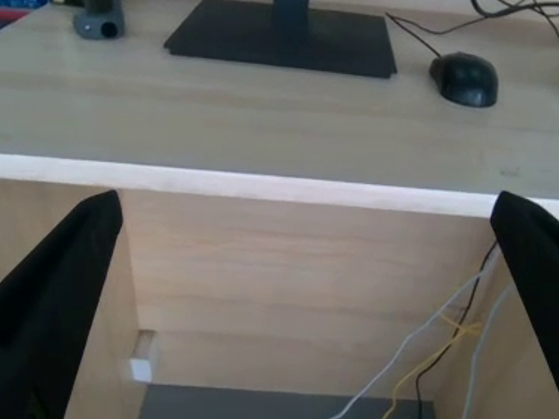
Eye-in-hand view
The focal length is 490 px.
Which is the far one, the spot at (x=469, y=49) or the spot at (x=455, y=280)? Use a full sentence. Of the two, the spot at (x=469, y=49) and the spot at (x=455, y=280), the farther is the spot at (x=455, y=280).
How far does the camera sit from the spot at (x=356, y=187)? Use a full sentence. Measured from the camera, the spot at (x=356, y=187) is 31.8 centimeters away.
If I drew a straight line from the spot at (x=238, y=366) to the spot at (x=469, y=49), how long would it be? Use a full sentence. The distance separating the spot at (x=238, y=366) and the spot at (x=469, y=49) is roughly 92.2 centimeters.
How far is the spot at (x=434, y=45) from where the picture was taken? Use a full sentence. The distance between the camera and the spot at (x=434, y=45) comes out to 59.5 centimeters.
Can you see whether the spot at (x=509, y=321) or the spot at (x=333, y=406) is farther from the camera? Use a full sentence. Depth comparison of the spot at (x=509, y=321) and the spot at (x=333, y=406): the farther is the spot at (x=333, y=406).
Tell me how far it is between the spot at (x=333, y=406) and the spot at (x=455, y=280). Use a full sentence. The spot at (x=333, y=406) and the spot at (x=455, y=280) are 47.8 centimeters apart.
